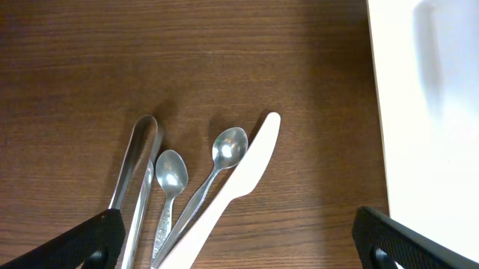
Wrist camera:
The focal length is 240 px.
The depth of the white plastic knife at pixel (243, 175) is 208 mm.
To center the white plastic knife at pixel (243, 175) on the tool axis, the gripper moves 4 mm right and 51 mm down.
